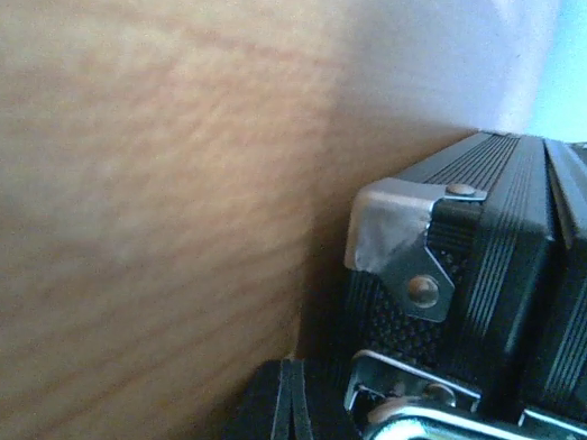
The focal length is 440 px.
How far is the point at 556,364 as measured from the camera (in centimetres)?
7.5

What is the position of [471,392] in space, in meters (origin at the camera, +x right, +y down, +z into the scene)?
(0.033, 0.032, 0.080)

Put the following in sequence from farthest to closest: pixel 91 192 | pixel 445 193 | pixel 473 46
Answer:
1. pixel 473 46
2. pixel 445 193
3. pixel 91 192

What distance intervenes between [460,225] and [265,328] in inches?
1.68

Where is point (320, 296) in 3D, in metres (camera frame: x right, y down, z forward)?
(0.007, 0.019, 0.109)

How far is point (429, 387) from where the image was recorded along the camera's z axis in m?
0.083

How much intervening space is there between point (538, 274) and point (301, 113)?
0.050 meters

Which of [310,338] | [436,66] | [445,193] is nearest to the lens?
[445,193]

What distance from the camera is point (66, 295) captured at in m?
0.047

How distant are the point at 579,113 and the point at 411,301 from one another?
1.988 ft

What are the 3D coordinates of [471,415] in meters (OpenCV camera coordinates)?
(0.032, 0.035, 0.077)

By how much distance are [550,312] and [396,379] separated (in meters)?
0.030

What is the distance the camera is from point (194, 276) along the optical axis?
6.5 centimetres

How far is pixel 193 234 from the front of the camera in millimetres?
62

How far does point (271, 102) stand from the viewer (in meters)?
0.070

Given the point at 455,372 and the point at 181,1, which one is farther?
the point at 455,372

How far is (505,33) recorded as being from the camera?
24.0 centimetres

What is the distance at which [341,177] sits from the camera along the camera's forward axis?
0.334ft

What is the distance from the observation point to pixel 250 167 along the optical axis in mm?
70

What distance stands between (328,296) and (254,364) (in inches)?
1.27

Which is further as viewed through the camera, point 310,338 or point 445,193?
point 310,338

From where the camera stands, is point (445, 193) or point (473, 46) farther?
point (473, 46)
